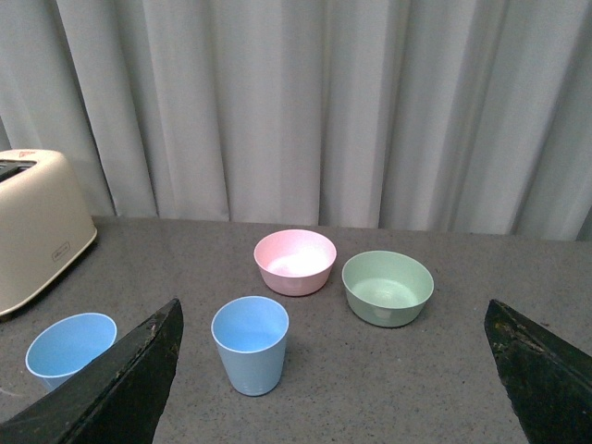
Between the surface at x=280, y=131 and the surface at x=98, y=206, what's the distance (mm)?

391 mm.

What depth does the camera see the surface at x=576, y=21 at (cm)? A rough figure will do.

49 cm.

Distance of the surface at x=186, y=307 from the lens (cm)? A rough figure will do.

50 cm.

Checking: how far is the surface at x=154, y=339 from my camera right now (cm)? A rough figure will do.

8 cm.

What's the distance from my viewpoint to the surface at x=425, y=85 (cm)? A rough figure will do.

58 cm.

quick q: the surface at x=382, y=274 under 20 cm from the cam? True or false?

False.

